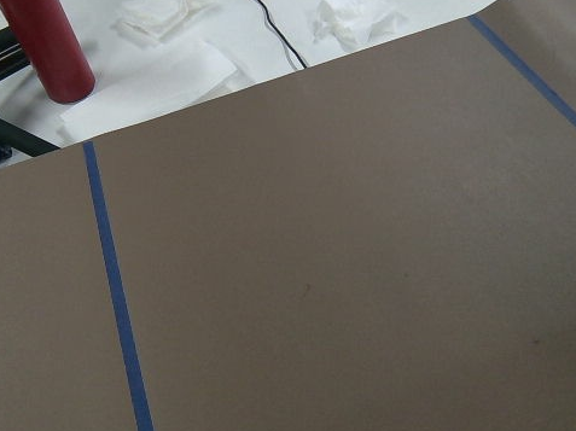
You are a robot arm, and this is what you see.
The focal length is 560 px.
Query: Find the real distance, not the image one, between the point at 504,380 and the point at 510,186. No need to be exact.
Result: 16 cm
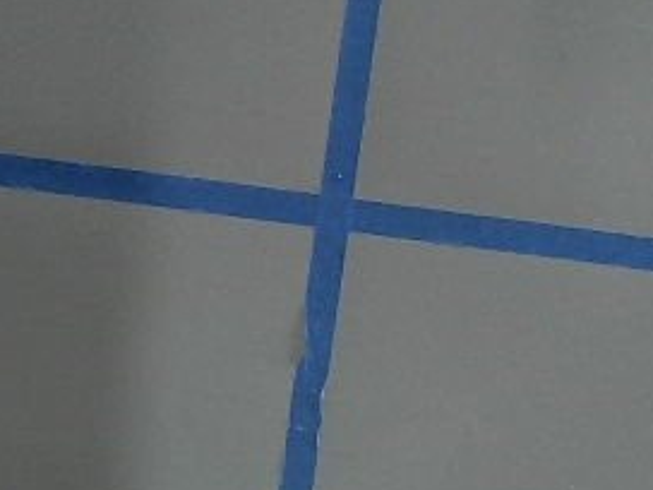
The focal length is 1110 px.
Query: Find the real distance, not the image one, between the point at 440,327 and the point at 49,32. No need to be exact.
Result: 15 cm
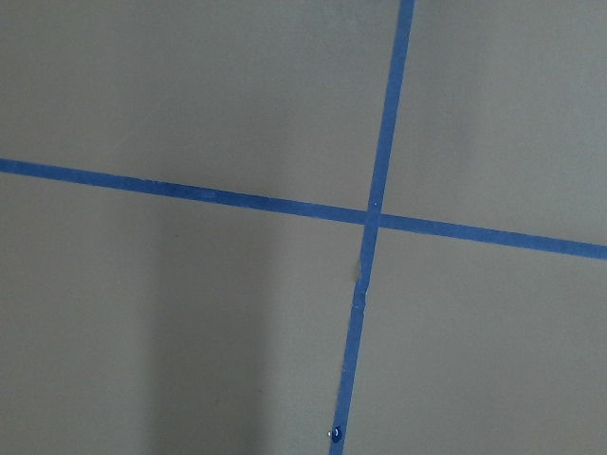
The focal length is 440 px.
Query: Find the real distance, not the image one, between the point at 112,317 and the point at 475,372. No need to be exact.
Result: 27 cm
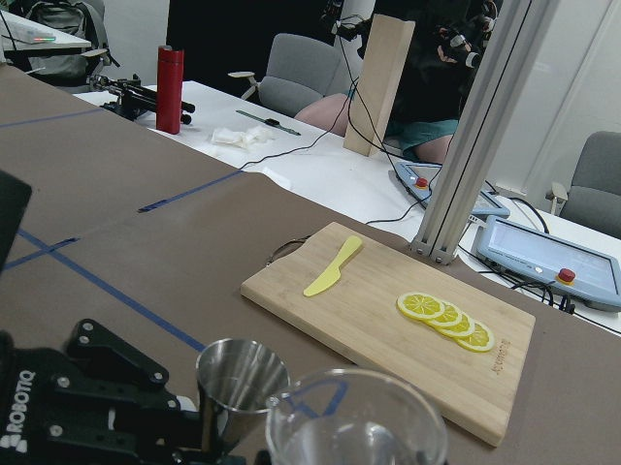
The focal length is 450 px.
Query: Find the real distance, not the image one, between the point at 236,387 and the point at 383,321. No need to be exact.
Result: 33 cm
